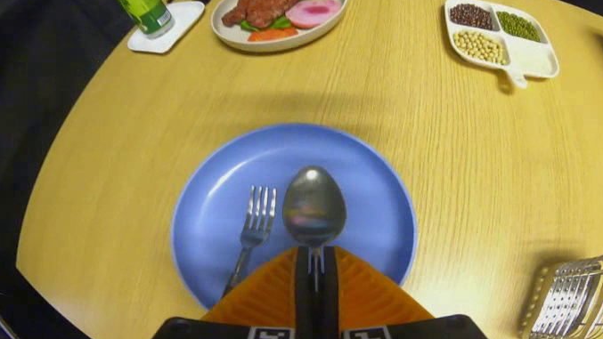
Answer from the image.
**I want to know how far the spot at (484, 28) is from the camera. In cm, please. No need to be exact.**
About 29 centimetres.

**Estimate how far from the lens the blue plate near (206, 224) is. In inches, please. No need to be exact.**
About 10 inches.

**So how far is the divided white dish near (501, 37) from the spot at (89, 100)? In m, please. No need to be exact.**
About 0.64 metres.

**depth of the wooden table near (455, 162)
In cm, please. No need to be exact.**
About 24 centimetres.

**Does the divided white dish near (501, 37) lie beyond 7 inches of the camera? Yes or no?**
Yes.

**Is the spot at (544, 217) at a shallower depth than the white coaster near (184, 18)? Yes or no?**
Yes.

